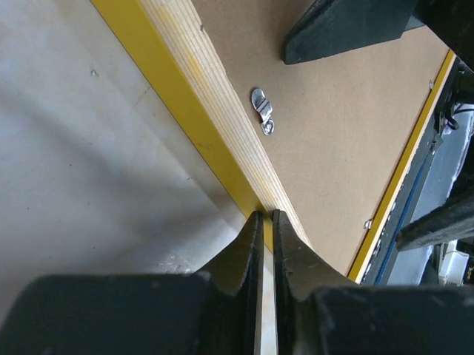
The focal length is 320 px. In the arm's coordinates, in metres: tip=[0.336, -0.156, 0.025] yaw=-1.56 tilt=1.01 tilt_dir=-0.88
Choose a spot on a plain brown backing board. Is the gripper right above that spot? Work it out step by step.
Plain brown backing board: pixel (346, 97)
Spot straight below the gripper: (247, 211)
Error right in the picture: about 0.095 m
Error up in the picture: about 0.050 m
Picture right, in the arm's axes = (cos(yaw), sin(yaw)) = (cos(-1.56), sin(-1.56)) = (0.011, -1.000)
Picture up, in the arm's axes = (-sin(yaw), cos(yaw)) = (1.000, 0.011)
Move = error right * picture right + error up * picture up = 0.095 * (0.011, -1.000) + 0.050 * (1.000, 0.011) = (0.051, -0.094) m
New position = tip + move = (0.336, -0.156) + (0.051, -0.094) = (0.387, -0.250) m
Length of the move = sqrt(0.051^2 + (-0.094)^2) = 0.107 m
Lined up (within 0.02 m)? 0.107 >= 0.02, so no
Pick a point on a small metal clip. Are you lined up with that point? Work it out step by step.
Small metal clip: pixel (261, 103)
Spot straight below the gripper: (247, 211)
Error right in the picture: about 0.006 m
Error up in the picture: about 0.051 m
Picture right, in the arm's axes = (cos(yaw), sin(yaw)) = (cos(-1.56), sin(-1.56)) = (0.011, -1.000)
Picture up, in the arm's axes = (-sin(yaw), cos(yaw)) = (1.000, 0.011)
Move = error right * picture right + error up * picture up = 0.006 * (0.011, -1.000) + 0.051 * (1.000, 0.011) = (0.051, -0.005) m
New position = tip + move = (0.336, -0.156) + (0.051, -0.005) = (0.387, -0.161) m
Length of the move = sqrt(0.051^2 + (-0.005)^2) = 0.051 m
Lined up (within 0.02 m)? 0.051 >= 0.02, so no
